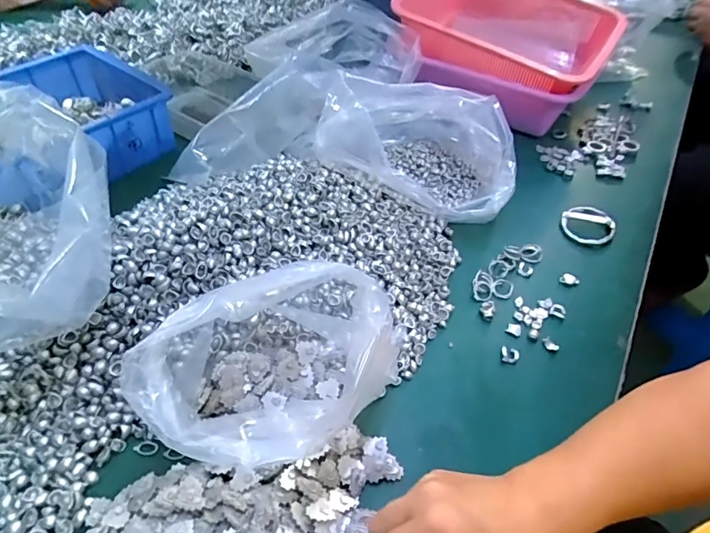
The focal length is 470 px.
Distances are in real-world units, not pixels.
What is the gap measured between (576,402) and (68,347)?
43.1 centimetres

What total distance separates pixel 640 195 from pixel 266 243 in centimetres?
45.3

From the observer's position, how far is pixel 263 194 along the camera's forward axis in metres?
0.495

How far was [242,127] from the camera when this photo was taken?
1.843 ft

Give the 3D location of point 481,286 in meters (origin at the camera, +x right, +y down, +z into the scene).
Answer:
(0.130, 0.020, 0.487)

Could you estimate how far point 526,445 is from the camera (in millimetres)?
384

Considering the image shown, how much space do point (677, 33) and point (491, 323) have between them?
648 millimetres

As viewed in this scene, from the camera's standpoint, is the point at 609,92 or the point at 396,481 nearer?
the point at 396,481

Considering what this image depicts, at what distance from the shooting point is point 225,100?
0.746 meters

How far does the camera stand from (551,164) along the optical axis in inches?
24.61

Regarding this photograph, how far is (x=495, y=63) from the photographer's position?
61.4cm

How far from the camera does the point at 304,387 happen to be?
0.391 m

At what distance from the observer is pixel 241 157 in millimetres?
566

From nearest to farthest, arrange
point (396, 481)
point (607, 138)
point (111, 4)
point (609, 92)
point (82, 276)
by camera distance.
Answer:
1. point (396, 481)
2. point (82, 276)
3. point (607, 138)
4. point (609, 92)
5. point (111, 4)

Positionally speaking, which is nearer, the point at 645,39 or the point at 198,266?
the point at 198,266

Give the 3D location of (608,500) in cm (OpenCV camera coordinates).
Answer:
(15.8, 14.7, 29.6)

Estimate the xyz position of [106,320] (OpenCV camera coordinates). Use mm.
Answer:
(-209, 45, 401)

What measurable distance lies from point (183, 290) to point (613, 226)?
0.465 meters

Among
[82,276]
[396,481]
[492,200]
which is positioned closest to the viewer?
[396,481]

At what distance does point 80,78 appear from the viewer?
691 millimetres

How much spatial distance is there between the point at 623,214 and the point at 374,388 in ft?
1.317

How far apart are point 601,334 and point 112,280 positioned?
1.496ft

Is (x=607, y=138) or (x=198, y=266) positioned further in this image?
(x=607, y=138)
